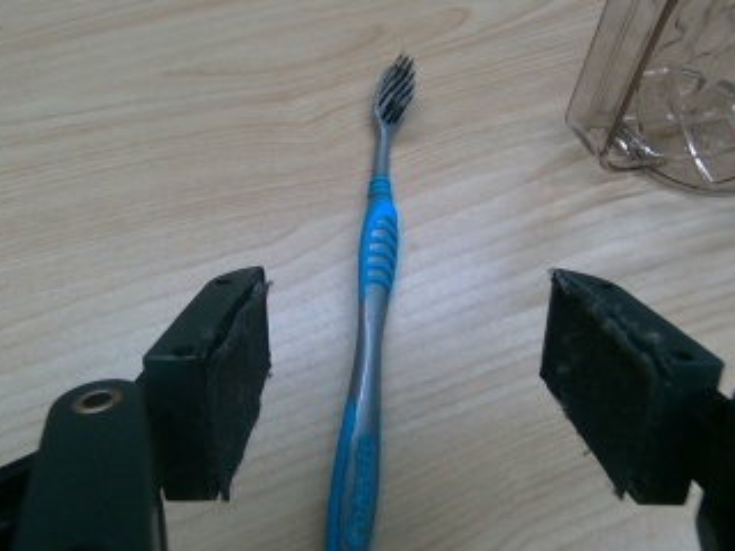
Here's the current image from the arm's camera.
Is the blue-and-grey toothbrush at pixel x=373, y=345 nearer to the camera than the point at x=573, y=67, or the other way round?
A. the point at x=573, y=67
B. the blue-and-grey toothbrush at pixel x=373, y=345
B. the blue-and-grey toothbrush at pixel x=373, y=345
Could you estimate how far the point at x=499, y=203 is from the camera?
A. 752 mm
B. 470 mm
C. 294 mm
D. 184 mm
D. 184 mm
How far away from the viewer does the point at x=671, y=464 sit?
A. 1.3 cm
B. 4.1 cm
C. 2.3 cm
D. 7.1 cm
D. 7.1 cm
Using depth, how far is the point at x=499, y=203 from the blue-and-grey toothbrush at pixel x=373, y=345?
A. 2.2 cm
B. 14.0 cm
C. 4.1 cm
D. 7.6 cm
D. 7.6 cm
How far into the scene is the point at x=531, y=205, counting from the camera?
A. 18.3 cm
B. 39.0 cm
A. 18.3 cm
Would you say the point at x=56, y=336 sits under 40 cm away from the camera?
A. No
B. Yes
B. Yes
